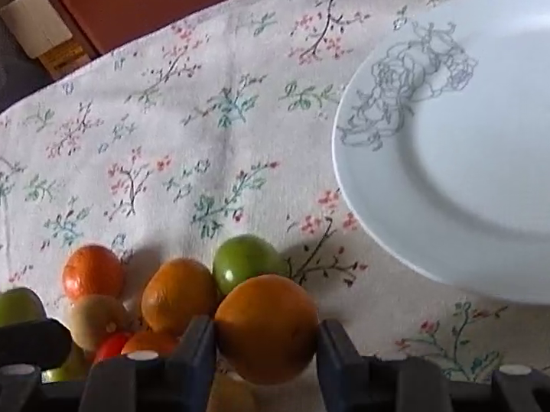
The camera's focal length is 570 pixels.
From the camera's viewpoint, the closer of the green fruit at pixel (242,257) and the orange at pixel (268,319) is the orange.
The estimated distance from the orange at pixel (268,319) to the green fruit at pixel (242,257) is 94mm.
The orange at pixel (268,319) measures 26mm across.
